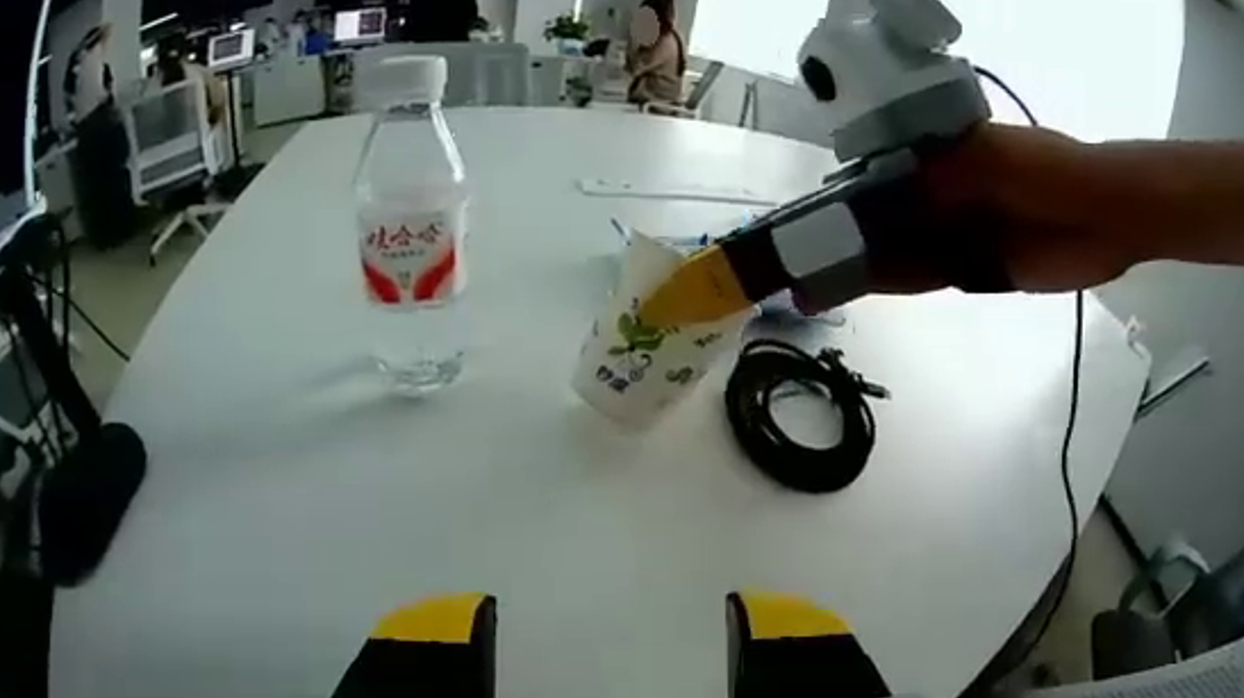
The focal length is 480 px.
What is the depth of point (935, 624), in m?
0.18
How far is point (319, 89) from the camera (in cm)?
340.2
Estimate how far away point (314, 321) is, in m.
0.29
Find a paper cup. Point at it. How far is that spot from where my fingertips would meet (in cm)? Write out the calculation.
Where the fingertips would meet: pixel (602, 571), depth ≈ 12.4 cm
Paper cup: pixel (635, 369), depth ≈ 21.5 cm
Ahead = object depth − fingertip depth = 21.5 − 12.4 = 9.1 cm
Right of the fingertips ≈ 1.3 cm
Down from the fingertips ≈ -5.8 cm
Distance = √(ahead² + right² + down²) = √(9.1² + 1.3² + (-5.8)²) = 10.9 cm
